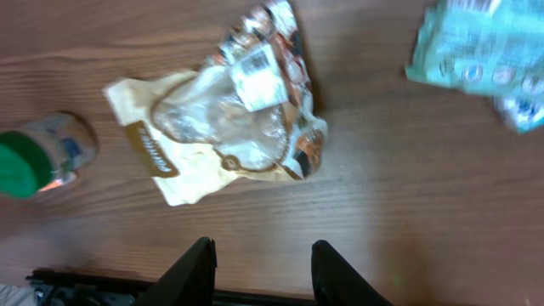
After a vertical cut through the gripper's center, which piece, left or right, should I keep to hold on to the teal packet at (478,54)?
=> right
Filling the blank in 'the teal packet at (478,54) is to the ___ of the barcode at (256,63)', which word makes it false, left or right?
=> left
